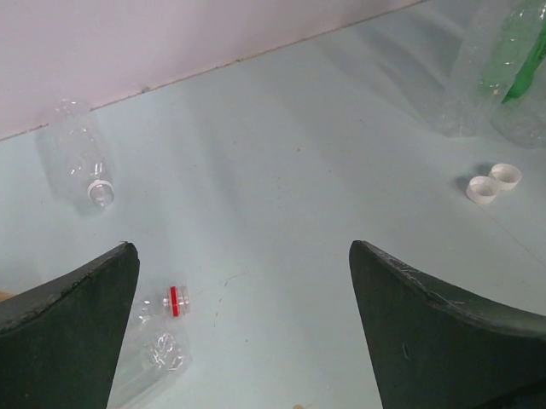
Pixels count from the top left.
Question: Would you say point (319,227) lies more than 30 cm from where the camera is?
Answer: Yes

Question: What's the depth to point (462,382) (cm)? Round it.
Answer: 7 cm

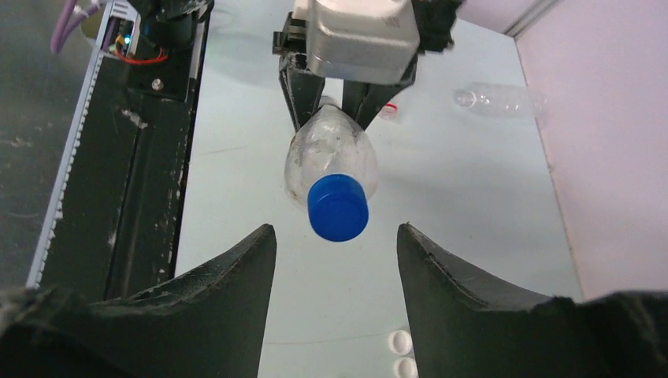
Question: Would you say point (633,154) lies more than 25 cm from where the camera is?
Answer: Yes

Question: What's the depth to point (60,17) (cm)? Round it.
Answer: 42 cm

